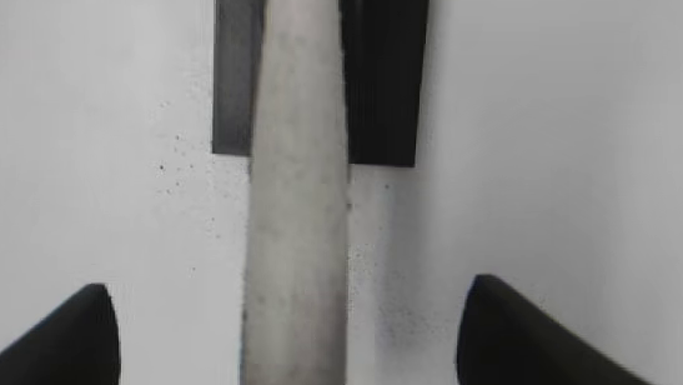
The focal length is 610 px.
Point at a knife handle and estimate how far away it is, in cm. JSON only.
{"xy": [295, 149], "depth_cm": 9.5}
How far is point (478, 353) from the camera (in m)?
0.111
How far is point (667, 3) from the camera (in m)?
0.222
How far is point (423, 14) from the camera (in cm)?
22.4
